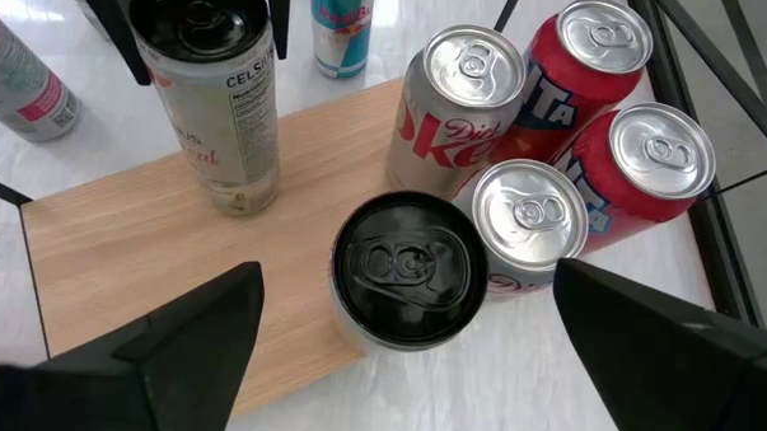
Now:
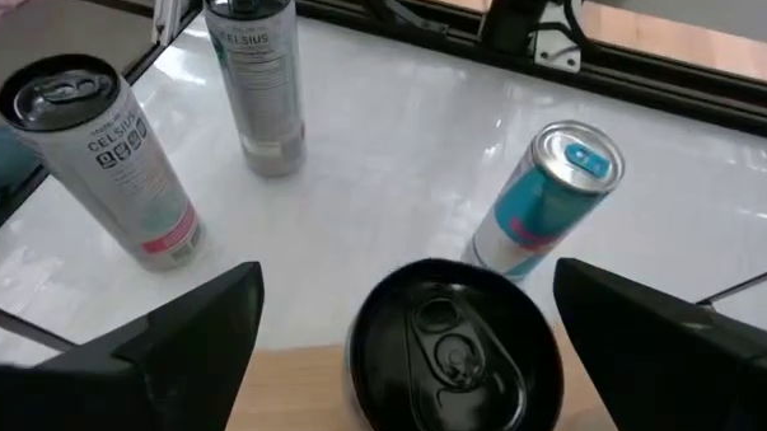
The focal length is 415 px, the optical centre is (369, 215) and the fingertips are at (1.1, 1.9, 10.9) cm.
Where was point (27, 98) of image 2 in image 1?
out of view
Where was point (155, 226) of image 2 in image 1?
[24, 88]
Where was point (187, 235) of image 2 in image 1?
[61, 101]
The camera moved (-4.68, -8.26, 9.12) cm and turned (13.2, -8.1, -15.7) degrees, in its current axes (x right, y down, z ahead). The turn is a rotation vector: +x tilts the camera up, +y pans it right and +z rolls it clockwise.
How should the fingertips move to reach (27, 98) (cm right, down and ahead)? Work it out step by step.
Match in image 1: out of view, so can't triangulate
Estimated depth ≈ 19.6 cm
Right of the camera ≈ -16.4 cm
Down from the camera ≈ -5.6 cm
Offset = (right, down, depth) − fingertips = (-16.4, -5.6, 19.6) − (1.1, 1.9, 10.9) = (-17.5, -7.5, 8.7) cm
If I closed now, would that point be between the fingertips? no
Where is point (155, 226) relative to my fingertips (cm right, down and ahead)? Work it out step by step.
Match in image 1: (24, 88)
Lens distortion: small
Corrected for the turn = (24, 88) rotated by (-13.2, 8.1, 15.7) degrees = (156, 126)
Disparity in y = 126 − 226 = -100 px
Pixels from centre = 126 − 215 = -89 px
Depth = (focal length × move down − pixels from centre × move ahead) ÷ disparity = (415 × (-8.26) − (-89) × 9.12) ÷ (-100) = (-3427.9 − (-811.68)) ÷ (-100) = -2616.22 ÷ (-100) = 26.2 cm
Right of the camera = (x − centre x) × depth ÷ focal length = (155 − 369) × 26.2 ÷ 415 = -13.5 cm
Down from the camera = (y − centre y) × depth ÷ focal length = (226 − 215) × 26.2 ÷ 415 = 0.7 cm
Offset = (right, down, depth) − fingertips = (-13.5, 0.7, 26.2) − (1.1, 1.9, 10.9) = (-14.6, -1.2, 15.3) cm
If I closed now, would that point be between the fingertips? no
